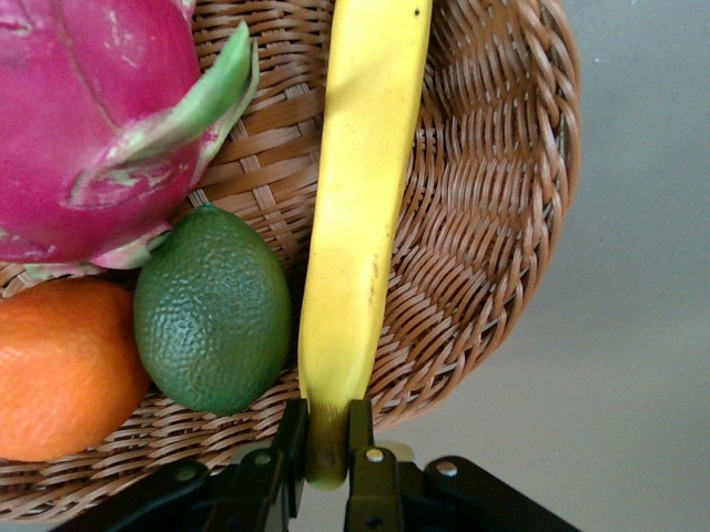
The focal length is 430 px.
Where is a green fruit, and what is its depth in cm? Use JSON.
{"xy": [212, 311], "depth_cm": 15.6}
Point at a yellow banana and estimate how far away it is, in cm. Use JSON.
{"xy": [361, 212], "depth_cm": 15.1}
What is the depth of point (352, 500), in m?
0.09
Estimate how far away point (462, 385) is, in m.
0.25
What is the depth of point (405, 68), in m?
0.14
